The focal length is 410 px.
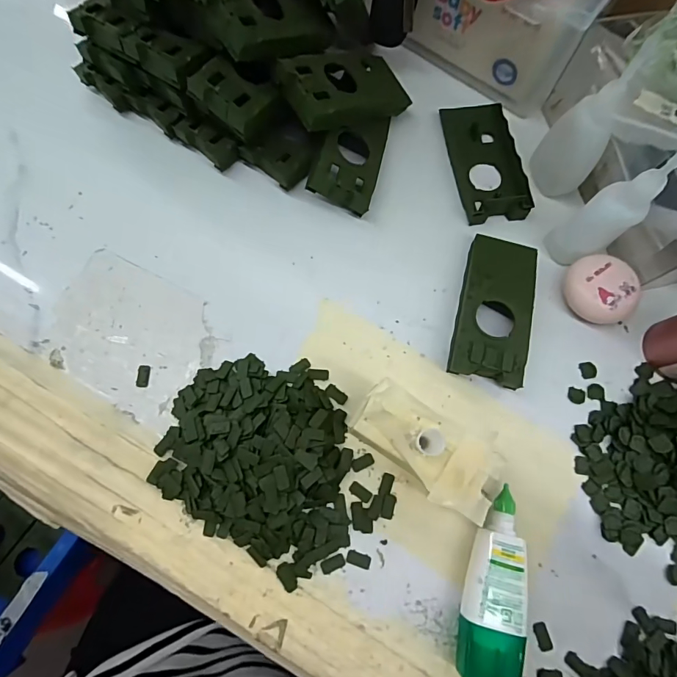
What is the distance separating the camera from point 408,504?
0.255 meters

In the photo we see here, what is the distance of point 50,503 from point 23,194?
0.731 feet

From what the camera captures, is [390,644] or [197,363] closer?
[390,644]

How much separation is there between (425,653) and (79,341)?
0.945ft

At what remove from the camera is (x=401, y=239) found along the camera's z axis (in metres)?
0.305

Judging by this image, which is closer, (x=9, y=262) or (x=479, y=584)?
(x=479, y=584)

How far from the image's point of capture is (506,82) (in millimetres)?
328

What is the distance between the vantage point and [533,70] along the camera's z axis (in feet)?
1.032

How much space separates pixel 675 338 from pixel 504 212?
0.452 feet

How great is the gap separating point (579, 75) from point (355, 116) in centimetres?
18.0

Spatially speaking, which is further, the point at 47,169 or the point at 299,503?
the point at 47,169

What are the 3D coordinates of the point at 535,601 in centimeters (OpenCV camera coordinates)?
(11.7, 15.5, 24.4)

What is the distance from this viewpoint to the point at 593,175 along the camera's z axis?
0.302 m

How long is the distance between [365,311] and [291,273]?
0.059 metres

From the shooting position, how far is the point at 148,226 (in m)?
0.305

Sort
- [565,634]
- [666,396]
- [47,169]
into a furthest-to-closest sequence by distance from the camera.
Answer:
1. [47,169]
2. [666,396]
3. [565,634]

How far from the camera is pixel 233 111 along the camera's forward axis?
265mm

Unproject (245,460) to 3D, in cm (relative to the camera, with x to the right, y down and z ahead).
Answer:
(-5.4, 7.1, 23.9)

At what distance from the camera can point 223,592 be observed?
237mm

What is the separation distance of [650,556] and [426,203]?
0.273 meters

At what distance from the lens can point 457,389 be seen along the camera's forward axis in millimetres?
276

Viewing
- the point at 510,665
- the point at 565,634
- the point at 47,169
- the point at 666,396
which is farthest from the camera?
the point at 47,169

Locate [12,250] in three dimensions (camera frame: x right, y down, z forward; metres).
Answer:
(-0.231, -0.062, 0.293)
